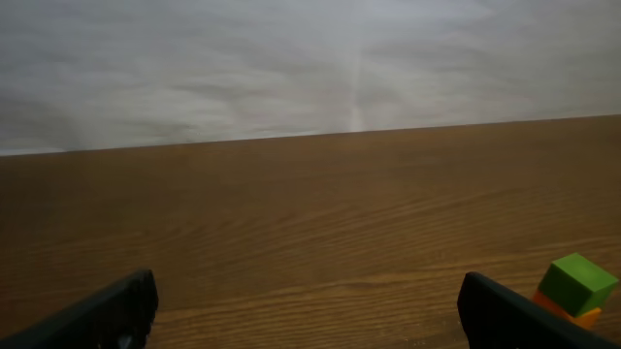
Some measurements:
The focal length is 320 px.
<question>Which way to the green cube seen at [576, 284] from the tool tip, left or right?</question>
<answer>right</answer>
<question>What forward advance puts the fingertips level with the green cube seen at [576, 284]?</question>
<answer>about 0.088 m</answer>
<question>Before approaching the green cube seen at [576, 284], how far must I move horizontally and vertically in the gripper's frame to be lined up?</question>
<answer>0.180 m right; 0.083 m down</answer>
